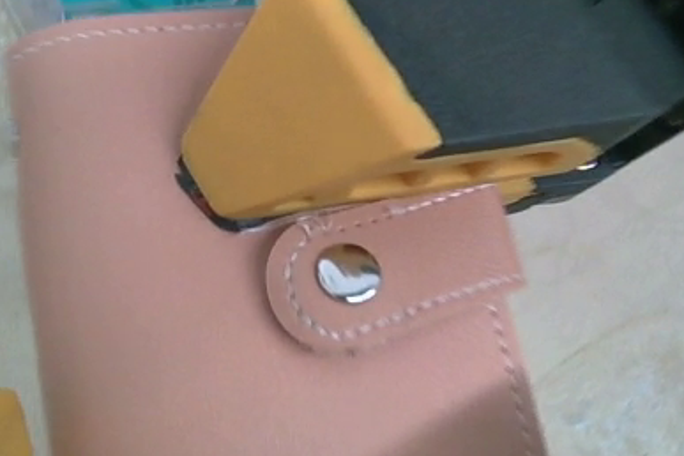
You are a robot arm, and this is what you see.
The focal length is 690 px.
lateral correction for the card holder at <184, 373>:
left
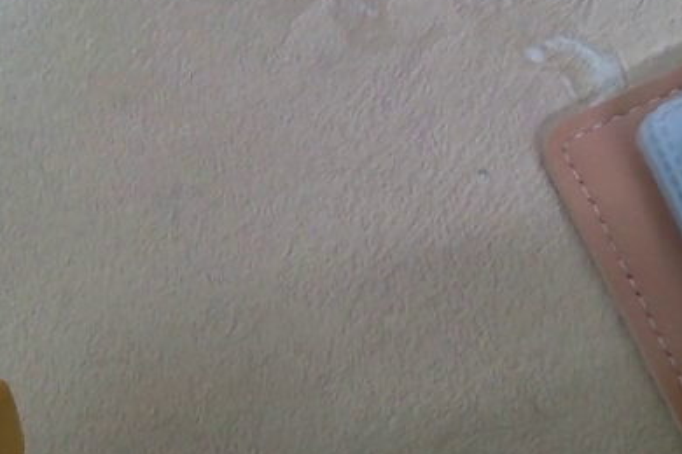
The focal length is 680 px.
lateral correction for the card holder at <621, 243>:
right
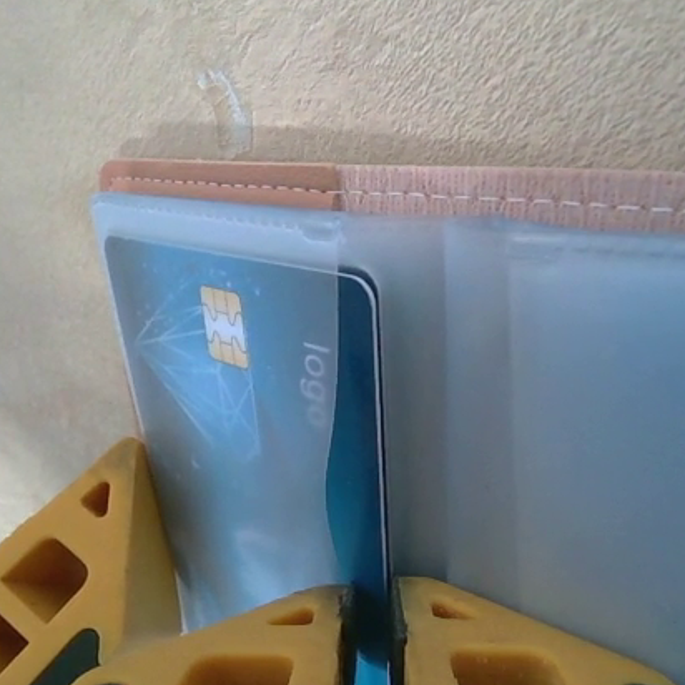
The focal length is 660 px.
lateral correction for the reddish-brown card holder at <541, 192>:
right
